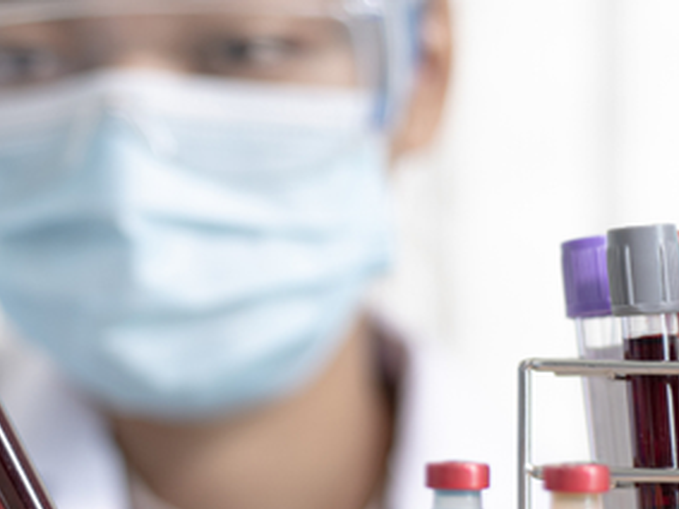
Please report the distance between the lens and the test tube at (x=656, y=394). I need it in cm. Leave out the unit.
26.4
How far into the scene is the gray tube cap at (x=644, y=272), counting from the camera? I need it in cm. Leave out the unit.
25.9
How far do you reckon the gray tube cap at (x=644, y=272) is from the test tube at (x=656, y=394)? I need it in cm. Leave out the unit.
2.4
